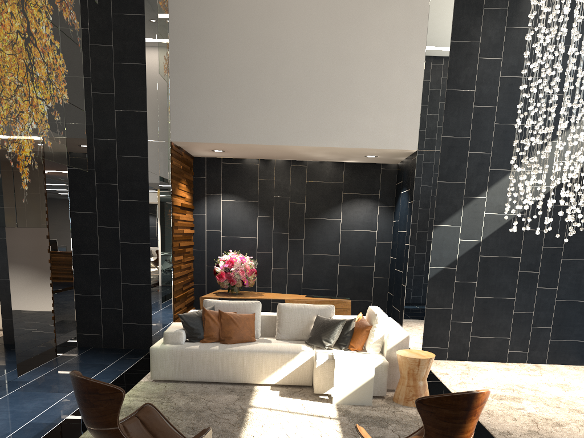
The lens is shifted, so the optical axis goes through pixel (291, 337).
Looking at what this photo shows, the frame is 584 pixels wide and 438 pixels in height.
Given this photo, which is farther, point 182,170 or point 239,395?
point 182,170

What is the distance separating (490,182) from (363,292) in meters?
2.53

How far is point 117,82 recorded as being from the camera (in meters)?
6.27

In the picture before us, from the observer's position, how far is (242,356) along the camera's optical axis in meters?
5.40

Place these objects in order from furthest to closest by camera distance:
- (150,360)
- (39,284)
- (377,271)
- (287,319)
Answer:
(39,284) → (377,271) → (287,319) → (150,360)

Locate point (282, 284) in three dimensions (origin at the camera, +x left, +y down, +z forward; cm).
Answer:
(16, -87, 805)

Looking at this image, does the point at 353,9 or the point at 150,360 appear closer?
the point at 150,360

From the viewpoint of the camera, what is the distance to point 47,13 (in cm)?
408

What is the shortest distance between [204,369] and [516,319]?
4.35 m

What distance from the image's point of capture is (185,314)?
5597 millimetres

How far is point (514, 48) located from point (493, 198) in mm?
1795

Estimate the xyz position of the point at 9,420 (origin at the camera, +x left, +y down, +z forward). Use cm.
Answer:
(247, 73, 430)

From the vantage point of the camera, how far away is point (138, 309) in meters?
6.87

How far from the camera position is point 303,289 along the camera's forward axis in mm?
8069

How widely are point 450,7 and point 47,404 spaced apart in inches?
256

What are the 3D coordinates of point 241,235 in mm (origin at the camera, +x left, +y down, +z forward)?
(811, -1628, 7902)

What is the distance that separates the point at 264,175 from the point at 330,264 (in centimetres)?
173

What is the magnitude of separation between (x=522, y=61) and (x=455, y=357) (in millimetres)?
3864

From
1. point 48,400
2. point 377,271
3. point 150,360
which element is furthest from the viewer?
point 377,271

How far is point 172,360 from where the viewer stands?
213 inches

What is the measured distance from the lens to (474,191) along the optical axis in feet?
21.2

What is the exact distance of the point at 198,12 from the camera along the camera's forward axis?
608 centimetres
